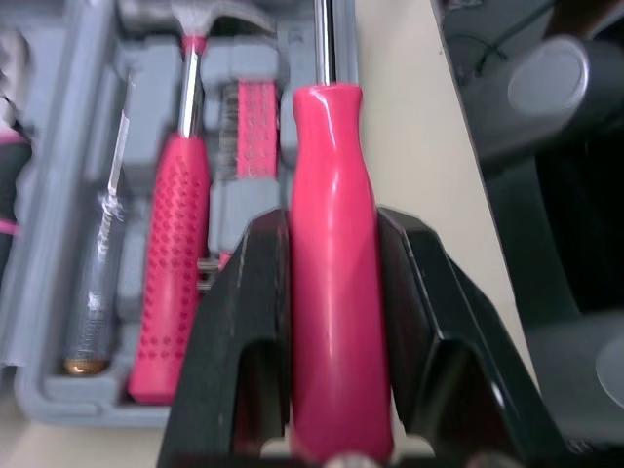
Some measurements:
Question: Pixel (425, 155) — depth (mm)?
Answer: About 168 mm

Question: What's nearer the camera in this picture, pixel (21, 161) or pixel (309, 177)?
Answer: Pixel (309, 177)

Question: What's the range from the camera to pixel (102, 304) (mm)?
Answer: About 139 mm

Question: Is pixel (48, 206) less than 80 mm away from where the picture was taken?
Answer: No

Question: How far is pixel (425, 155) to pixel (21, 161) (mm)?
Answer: About 169 mm

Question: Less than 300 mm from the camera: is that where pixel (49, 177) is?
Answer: Yes

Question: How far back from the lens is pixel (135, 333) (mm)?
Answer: About 138 mm

